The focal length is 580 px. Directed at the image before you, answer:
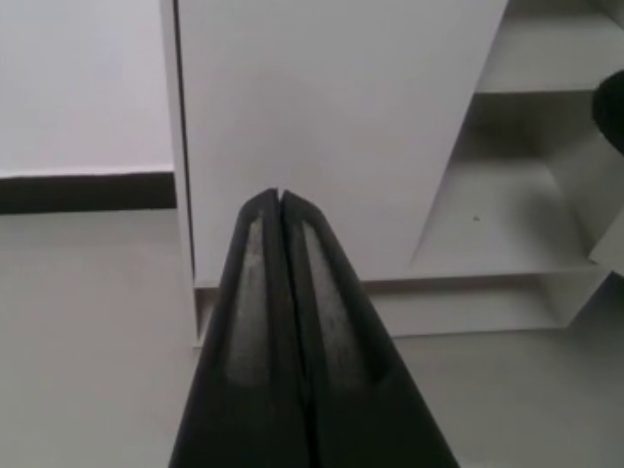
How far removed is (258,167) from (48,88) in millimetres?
269

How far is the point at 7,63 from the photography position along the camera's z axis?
48.6 centimetres

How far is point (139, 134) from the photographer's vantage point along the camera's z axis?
1.850ft

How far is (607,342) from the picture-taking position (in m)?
0.62

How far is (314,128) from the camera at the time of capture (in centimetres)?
36.5

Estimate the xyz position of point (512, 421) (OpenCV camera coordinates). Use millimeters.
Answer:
(181, 172, 549)

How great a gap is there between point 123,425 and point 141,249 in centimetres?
19.2

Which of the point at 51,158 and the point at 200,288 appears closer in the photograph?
the point at 200,288

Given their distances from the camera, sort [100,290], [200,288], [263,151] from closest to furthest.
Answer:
1. [263,151]
2. [200,288]
3. [100,290]

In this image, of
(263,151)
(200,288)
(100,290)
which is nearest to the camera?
(263,151)

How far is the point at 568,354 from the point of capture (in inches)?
23.82

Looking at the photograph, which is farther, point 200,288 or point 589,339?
point 589,339

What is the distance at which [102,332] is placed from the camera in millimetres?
533

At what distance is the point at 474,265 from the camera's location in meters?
0.52

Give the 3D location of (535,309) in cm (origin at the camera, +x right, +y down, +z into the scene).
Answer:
(22.5, 7.7, 61.6)

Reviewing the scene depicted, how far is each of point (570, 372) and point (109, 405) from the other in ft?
1.46

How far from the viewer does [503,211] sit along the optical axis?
0.56 meters

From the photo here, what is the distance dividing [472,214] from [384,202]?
6.32 inches

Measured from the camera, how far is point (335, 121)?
0.36m

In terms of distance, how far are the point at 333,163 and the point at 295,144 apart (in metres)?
0.03

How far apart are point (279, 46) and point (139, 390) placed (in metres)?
0.34

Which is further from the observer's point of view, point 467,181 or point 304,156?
point 467,181

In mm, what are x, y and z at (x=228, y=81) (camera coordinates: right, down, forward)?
(-49, -88, 326)
